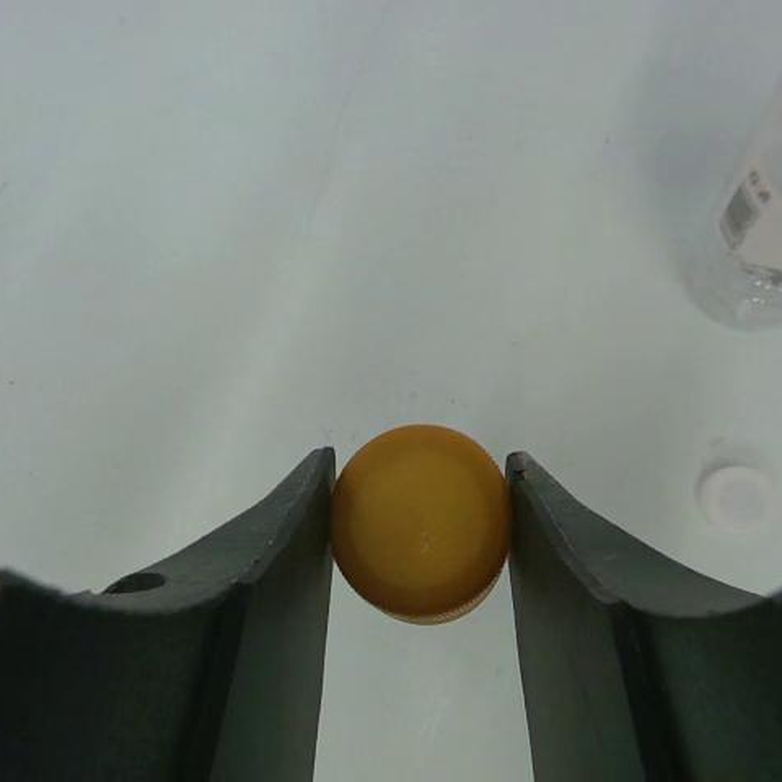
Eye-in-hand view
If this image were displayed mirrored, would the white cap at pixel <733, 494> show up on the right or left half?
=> Left.
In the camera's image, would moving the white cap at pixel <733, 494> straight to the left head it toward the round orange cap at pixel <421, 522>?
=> Yes.
